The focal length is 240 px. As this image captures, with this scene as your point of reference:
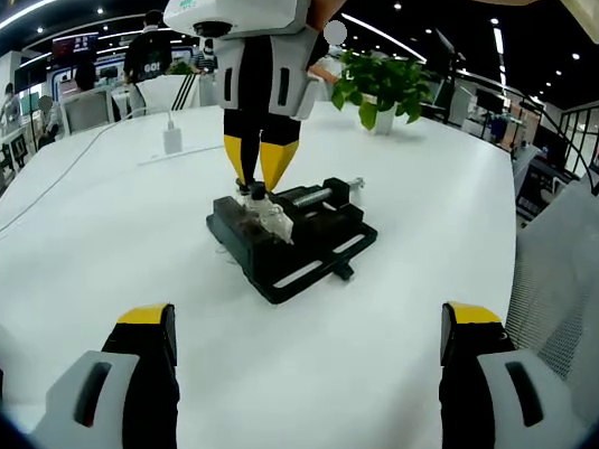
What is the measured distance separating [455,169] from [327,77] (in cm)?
109.4

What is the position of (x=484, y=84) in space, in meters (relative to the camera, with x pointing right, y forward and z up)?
(4.608, 3.741, 3.355)

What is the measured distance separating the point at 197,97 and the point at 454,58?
2180 mm

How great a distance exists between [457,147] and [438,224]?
779mm

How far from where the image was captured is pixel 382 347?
0.155 metres

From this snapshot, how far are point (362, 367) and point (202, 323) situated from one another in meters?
0.121

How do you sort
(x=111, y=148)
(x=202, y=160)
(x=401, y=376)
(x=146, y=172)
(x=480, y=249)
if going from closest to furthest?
(x=401, y=376), (x=480, y=249), (x=146, y=172), (x=202, y=160), (x=111, y=148)

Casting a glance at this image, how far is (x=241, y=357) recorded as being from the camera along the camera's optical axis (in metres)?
0.141

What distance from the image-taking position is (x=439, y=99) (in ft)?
4.764

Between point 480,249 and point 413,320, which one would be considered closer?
point 413,320

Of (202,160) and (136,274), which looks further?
(202,160)

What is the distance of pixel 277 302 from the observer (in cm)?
18.2

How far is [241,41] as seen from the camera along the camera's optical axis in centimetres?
12.9

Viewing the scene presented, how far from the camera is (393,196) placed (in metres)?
0.358

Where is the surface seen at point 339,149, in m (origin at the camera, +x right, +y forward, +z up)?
(0.095, 0.531, 0.175)

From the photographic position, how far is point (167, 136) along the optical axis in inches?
15.44

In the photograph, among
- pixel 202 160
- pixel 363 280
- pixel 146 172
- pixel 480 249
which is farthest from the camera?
pixel 202 160

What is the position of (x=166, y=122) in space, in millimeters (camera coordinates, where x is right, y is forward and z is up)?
(-462, 667, 340)

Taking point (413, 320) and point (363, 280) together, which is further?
point (363, 280)

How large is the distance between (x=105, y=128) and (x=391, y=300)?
1066 mm

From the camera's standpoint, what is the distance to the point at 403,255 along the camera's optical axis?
24.4cm

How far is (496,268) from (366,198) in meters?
0.220

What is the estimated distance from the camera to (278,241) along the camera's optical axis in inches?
7.88
